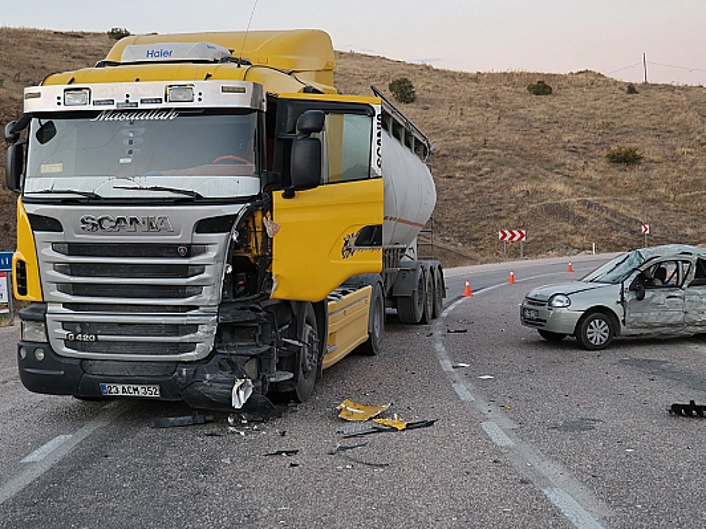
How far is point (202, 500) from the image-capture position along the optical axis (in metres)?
5.37

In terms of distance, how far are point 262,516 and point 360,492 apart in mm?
759

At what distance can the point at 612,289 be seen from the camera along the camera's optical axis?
12.1 metres

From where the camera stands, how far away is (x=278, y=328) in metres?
7.58

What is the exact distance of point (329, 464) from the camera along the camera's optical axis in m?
6.22

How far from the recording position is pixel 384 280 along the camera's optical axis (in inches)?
524

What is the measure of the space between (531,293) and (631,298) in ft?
4.97

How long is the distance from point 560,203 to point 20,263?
149ft

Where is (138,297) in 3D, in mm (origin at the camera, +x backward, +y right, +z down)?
(-7105, -1817, 281)

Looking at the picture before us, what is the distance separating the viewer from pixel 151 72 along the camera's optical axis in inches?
298

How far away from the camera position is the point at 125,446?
684 cm

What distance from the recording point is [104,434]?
286 inches

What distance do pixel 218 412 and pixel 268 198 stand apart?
2.21 metres

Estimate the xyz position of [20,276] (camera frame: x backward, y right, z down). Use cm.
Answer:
(-739, -293, 11)

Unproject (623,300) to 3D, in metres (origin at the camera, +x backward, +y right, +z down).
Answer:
(-12.06, 3.92, 0.52)

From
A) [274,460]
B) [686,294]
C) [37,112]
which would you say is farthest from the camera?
[686,294]

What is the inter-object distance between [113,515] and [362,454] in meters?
2.11

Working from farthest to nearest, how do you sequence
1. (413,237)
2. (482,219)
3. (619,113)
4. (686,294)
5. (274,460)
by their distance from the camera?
(619,113), (482,219), (413,237), (686,294), (274,460)

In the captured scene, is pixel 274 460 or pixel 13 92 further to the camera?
pixel 13 92

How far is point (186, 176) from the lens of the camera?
23.5 ft

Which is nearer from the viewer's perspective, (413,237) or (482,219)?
(413,237)

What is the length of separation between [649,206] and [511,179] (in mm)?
8746

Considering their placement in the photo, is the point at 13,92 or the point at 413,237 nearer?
the point at 413,237
